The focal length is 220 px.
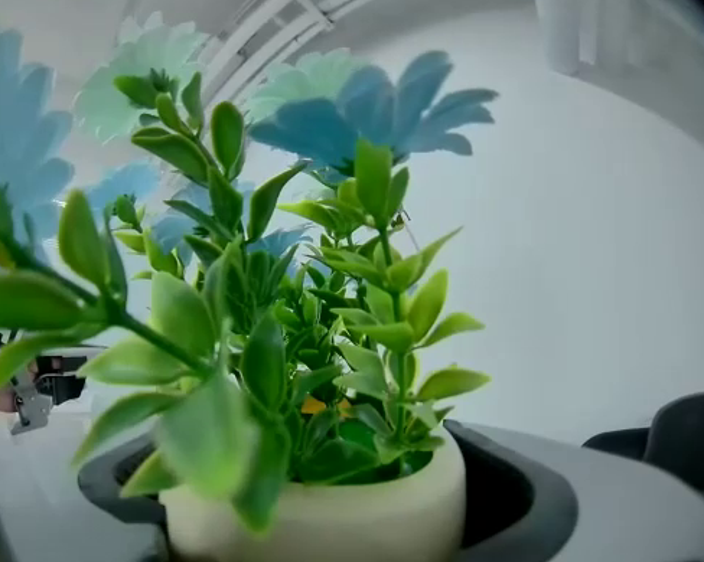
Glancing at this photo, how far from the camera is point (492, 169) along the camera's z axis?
0.481m

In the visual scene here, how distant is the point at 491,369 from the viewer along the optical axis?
0.394 m

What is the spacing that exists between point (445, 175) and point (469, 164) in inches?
2.67

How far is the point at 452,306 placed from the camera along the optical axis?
471 millimetres

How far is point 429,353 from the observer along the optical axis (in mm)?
471

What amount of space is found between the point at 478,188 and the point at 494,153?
112 millimetres

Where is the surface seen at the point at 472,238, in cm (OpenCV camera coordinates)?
(27.3, -10.0, 48.0)

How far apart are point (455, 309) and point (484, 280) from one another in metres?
0.087

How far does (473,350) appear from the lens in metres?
0.423

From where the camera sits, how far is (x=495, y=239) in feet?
1.479

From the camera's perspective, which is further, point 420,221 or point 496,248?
point 420,221

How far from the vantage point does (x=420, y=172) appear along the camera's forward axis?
1.924ft

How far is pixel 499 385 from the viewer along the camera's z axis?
0.376m

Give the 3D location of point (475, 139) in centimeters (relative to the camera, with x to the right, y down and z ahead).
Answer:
(33.5, -38.1, 51.8)

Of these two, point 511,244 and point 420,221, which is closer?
point 511,244

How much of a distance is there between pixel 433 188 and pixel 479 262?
23.1cm
